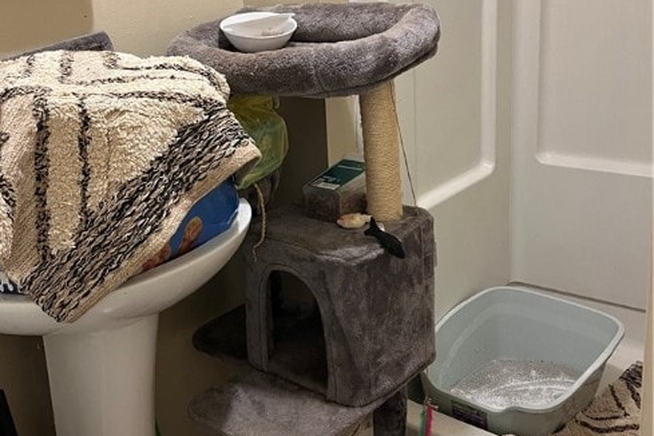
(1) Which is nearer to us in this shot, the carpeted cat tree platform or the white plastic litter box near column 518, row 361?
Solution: The carpeted cat tree platform
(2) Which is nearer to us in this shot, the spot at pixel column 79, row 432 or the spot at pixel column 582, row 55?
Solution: The spot at pixel column 79, row 432
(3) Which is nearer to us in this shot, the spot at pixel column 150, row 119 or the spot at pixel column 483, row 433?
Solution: The spot at pixel column 150, row 119
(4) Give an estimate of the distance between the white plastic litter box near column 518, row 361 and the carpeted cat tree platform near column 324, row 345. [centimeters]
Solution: 65 cm
